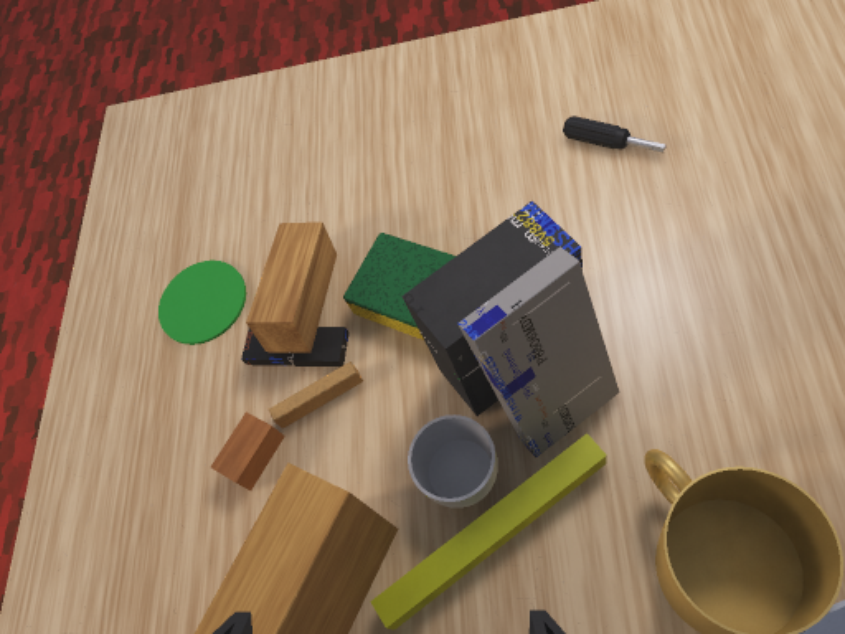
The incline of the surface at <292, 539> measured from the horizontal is 0 degrees.
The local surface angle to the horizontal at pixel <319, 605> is 90 degrees.
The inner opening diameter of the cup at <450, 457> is 0.057m.
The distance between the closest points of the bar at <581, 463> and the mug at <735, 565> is 0.028m.
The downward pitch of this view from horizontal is 60 degrees.
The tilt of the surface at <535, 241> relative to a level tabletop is 0 degrees.
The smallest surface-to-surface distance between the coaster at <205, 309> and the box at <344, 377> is 0.102m.
